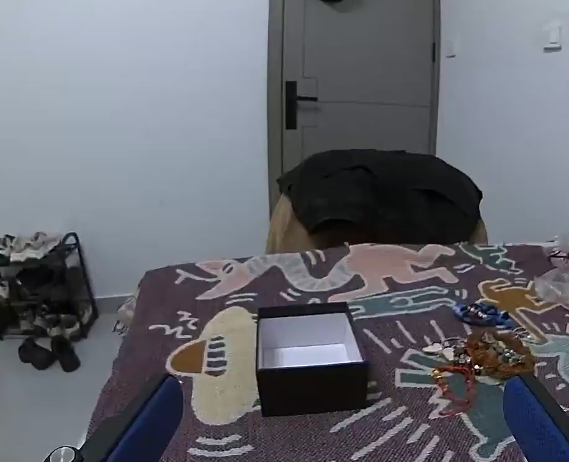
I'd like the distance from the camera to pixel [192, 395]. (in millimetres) approx. 370 mm
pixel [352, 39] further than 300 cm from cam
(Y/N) N
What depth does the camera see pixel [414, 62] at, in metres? approx. 1.769 m
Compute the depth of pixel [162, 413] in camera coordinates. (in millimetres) approx. 92 mm
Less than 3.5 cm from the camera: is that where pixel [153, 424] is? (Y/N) N
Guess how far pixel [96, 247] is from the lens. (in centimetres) approx. 184.7 cm
